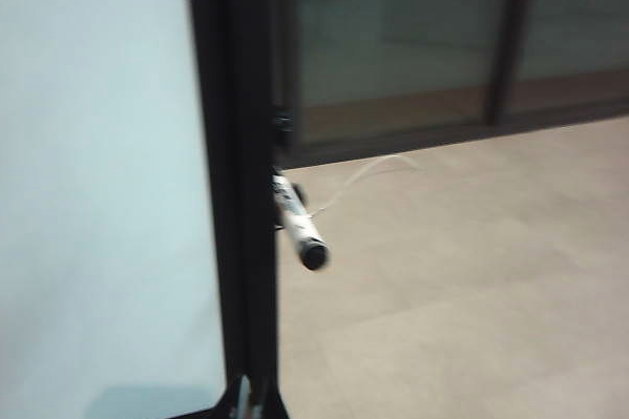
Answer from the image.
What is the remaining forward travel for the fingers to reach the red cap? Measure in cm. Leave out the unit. red cap not found
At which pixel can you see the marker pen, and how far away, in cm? (296, 222), 26.5 cm
